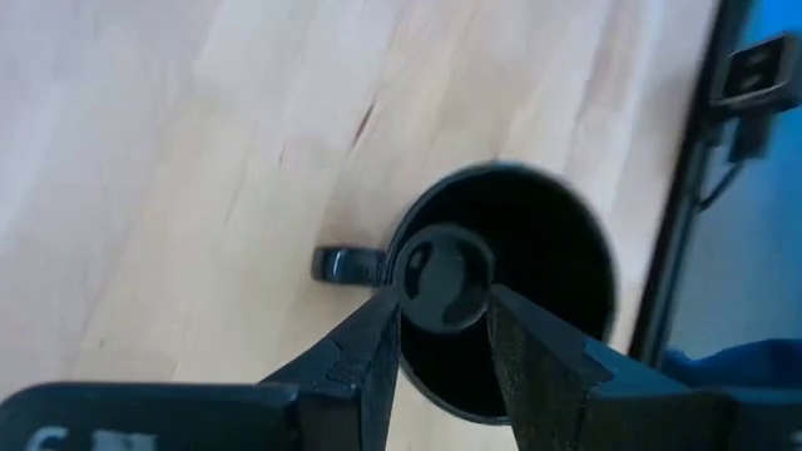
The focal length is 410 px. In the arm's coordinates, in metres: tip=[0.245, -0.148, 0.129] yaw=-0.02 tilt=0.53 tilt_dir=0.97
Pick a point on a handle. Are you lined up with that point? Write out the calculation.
Handle: pixel (343, 264)
Spot straight below the gripper: (351, 281)
Error right in the picture ≈ -0.013 m
Error up in the picture ≈ 0.010 m
Picture right, in the arm's axes = (cos(yaw), sin(yaw)) = (cos(-0.02), sin(-0.02)) = (1.000, -0.020)
Picture up, in the arm's axes = (-sin(yaw), cos(yaw)) = (0.020, 1.000)
Move = error right * picture right + error up * picture up = -0.013 * (1.000, -0.020) + 0.010 * (0.020, 1.000) = (-0.013, 0.010) m
Goal = tip + move = (0.245, -0.148) + (-0.013, 0.010) = (0.232, -0.138) m
Distance to move = sqrt((-0.013)^2 + 0.010^2) = 0.016 m
Lined up (within 0.02 m)? 0.016 < 0.02, so yes
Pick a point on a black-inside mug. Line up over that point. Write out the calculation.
Black-inside mug: pixel (496, 199)
Spot straight below the gripper: (351, 281)
Error right in the picture ≈ 0.068 m
Error up in the picture ≈ 0.044 m
Picture right, in the arm's axes = (cos(yaw), sin(yaw)) = (cos(-0.02), sin(-0.02)) = (1.000, -0.020)
Picture up, in the arm's axes = (-sin(yaw), cos(yaw)) = (0.020, 1.000)
Move = error right * picture right + error up * picture up = 0.068 * (1.000, -0.020) + 0.044 * (0.020, 1.000) = (0.069, 0.043) m
Goal = tip + move = (0.245, -0.148) + (0.069, 0.043) = (0.314, -0.105) m
Distance to move = sqrt(0.069^2 + 0.043^2) = 0.081 m
Already lined up (within 0.02 m)? 0.081 >= 0.02, so no
